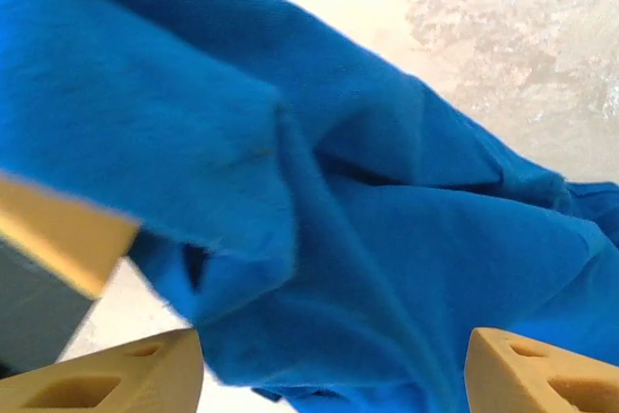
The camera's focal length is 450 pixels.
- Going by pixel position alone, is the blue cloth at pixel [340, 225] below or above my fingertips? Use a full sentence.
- The blue cloth at pixel [340, 225] appears above the fingertips in the 2D image.
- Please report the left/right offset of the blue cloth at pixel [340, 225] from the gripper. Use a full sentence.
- Taken left-right from the claw, the blue cloth at pixel [340, 225] is located 0.1cm right.
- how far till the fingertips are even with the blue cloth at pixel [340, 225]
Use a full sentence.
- Only counting the approach direction, the blue cloth at pixel [340, 225] is forward of the fingertip plane by 1.6cm.
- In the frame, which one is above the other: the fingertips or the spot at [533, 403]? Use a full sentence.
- In the frame, the fingertips are above the spot at [533, 403].
